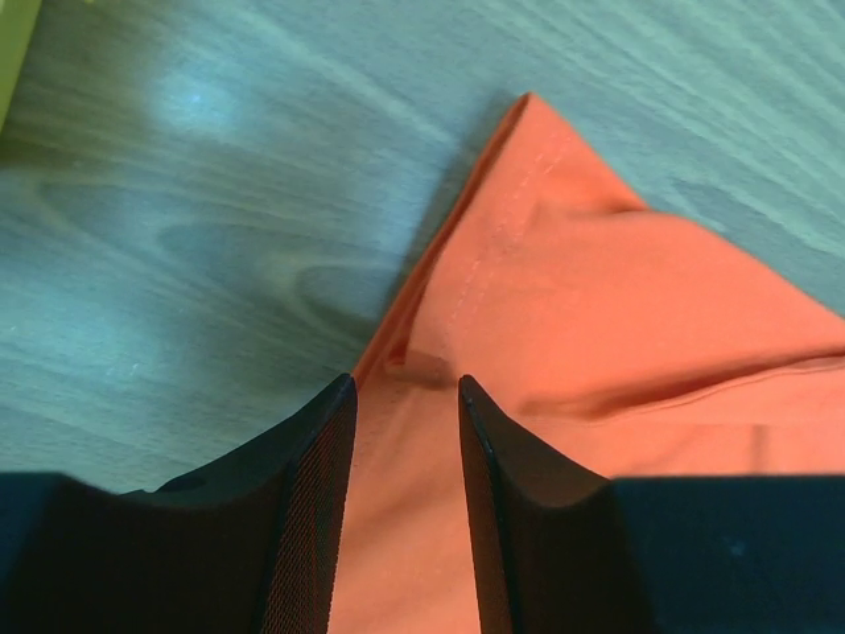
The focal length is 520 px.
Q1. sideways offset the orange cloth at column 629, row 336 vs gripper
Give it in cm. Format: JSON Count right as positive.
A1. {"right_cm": 7.8}

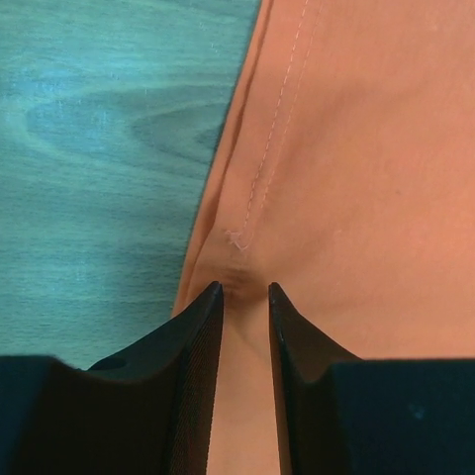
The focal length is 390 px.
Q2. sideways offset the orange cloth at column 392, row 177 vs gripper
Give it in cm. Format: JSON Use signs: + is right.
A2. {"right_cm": 6.1}

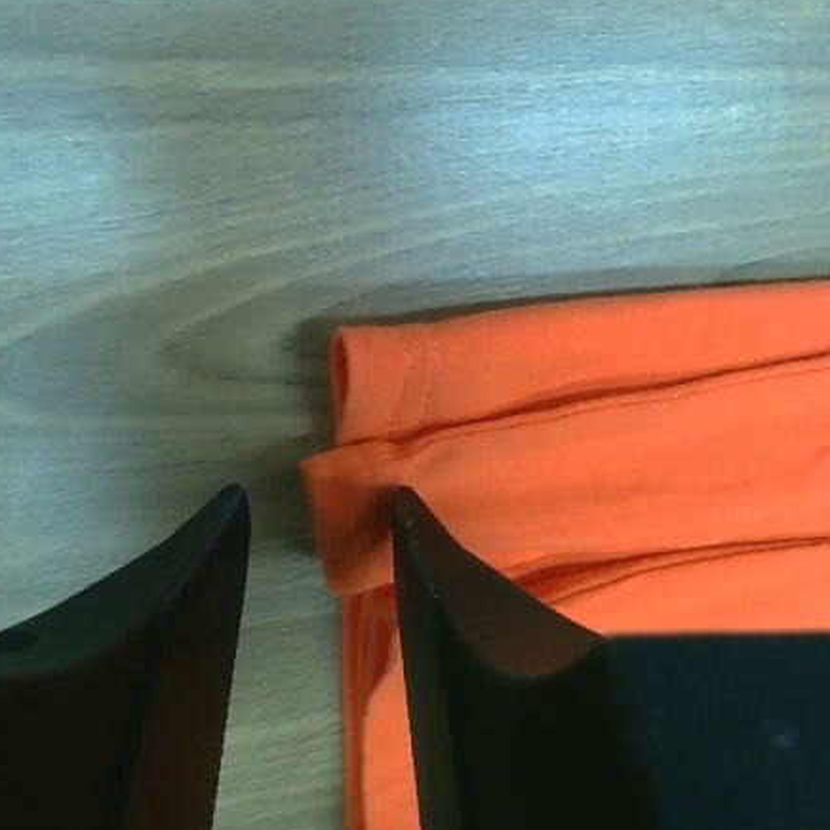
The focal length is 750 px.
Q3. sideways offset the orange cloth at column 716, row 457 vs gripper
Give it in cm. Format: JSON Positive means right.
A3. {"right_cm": 8.9}

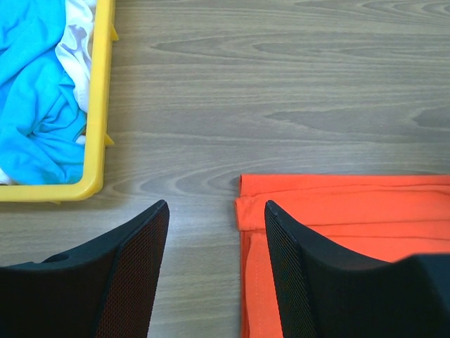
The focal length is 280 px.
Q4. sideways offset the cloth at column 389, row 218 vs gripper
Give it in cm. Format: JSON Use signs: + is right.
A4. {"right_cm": 18.5}

